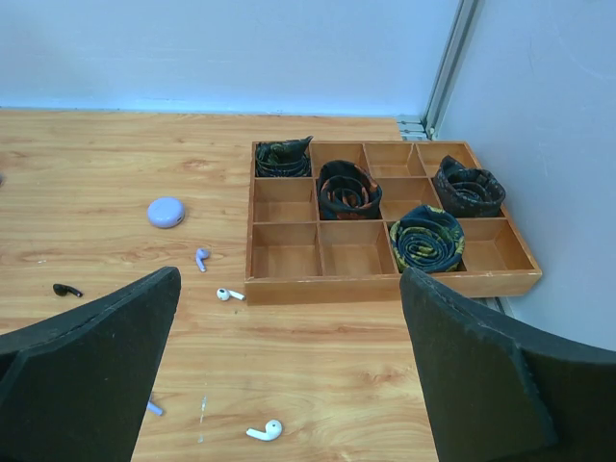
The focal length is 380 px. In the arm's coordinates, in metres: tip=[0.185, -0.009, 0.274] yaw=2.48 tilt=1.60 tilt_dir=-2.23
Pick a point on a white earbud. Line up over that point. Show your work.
White earbud: at (272, 432)
Where the gripper would land: (284, 443)
Offset right in the picture ≈ -0.011 m
Offset up in the picture ≈ 0.008 m
Picture right, in the arm's axes = (cos(yaw), sin(yaw)) = (cos(2.48), sin(2.48)) = (-0.789, 0.614)
Picture up, in the arm's axes = (-sin(yaw), cos(yaw)) = (-0.614, -0.789)
Move = offset right × picture right + offset up × picture up = -0.011 × (-0.789, 0.614) + 0.008 × (-0.614, -0.789) = (0.004, -0.013) m
Goal = tip + move = (0.185, -0.009) + (0.004, -0.013) = (0.189, -0.022) m
Length of the move = √(0.004² + (-0.013)²) = 0.014 m
Lined up before the move (within 0.02 m)? 0.014 < 0.02, so yes
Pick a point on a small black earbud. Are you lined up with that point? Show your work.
Small black earbud: at (61, 289)
Where the gripper would land: (284, 443)
Offset right in the picture ≈ -0.270 m
Offset up in the picture ≈ 0.155 m
Picture right, in the arm's axes = (cos(yaw), sin(yaw)) = (cos(2.48), sin(2.48)) = (-0.789, 0.614)
Picture up, in the arm's axes = (-sin(yaw), cos(yaw)) = (-0.614, -0.789)
Move = offset right × picture right + offset up × picture up = -0.270 × (-0.789, 0.614) + 0.155 × (-0.614, -0.789) = (0.118, -0.288) m
Goal = tip + move = (0.185, -0.009) + (0.118, -0.288) = (0.303, -0.297) m
Length of the move = √(0.118² + (-0.288)²) = 0.311 m
Lined up (within 0.02 m)? 0.311 ≥ 0.02, so no
